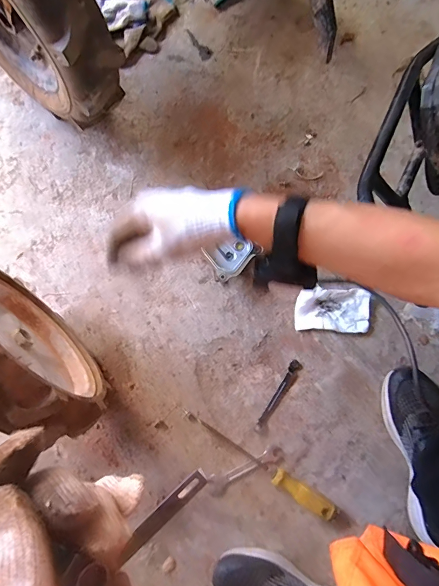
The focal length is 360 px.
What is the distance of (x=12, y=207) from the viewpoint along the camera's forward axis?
78.0 centimetres

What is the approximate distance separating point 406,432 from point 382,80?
33.26 inches

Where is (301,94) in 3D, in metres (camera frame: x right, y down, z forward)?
(0.205, -0.499, 0.916)

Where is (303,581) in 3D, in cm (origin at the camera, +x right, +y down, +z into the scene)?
(13.3, 45.5, 57.5)

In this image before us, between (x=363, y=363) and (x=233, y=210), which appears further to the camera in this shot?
(x=363, y=363)

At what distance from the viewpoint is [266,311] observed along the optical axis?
743 millimetres

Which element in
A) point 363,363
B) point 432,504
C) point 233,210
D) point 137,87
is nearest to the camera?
point 233,210

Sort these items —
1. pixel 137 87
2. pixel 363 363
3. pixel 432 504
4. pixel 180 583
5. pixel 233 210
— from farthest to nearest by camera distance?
pixel 137 87, pixel 363 363, pixel 180 583, pixel 432 504, pixel 233 210

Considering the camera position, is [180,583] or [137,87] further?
[137,87]

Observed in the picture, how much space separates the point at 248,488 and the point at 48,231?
0.641 meters

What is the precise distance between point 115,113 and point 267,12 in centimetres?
51.2

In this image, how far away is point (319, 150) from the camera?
2.859ft

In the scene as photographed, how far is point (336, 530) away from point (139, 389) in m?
0.419

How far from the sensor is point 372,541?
1.589 ft

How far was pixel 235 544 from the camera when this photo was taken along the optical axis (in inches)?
24.52

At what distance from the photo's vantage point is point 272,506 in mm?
642

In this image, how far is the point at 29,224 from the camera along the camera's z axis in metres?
0.771

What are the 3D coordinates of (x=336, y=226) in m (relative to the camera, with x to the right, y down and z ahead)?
(0.112, -0.063, 0.348)

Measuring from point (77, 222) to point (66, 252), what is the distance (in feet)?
0.239

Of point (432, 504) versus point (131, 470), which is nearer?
point (432, 504)

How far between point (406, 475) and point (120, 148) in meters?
0.883

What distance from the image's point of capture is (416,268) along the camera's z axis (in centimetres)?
32.5

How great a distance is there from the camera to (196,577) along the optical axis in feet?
2.011
